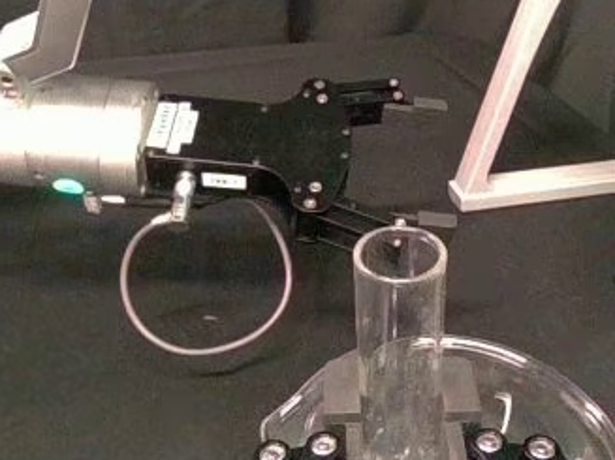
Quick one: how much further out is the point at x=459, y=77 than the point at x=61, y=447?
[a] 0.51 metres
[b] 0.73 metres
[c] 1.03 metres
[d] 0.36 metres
[d]

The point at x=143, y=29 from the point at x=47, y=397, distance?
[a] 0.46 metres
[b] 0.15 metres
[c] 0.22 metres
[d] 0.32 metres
[a]

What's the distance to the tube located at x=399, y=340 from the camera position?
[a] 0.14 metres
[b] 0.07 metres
[a]

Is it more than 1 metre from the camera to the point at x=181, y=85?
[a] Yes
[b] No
[b]

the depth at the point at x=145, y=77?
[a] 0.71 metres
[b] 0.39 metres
[a]

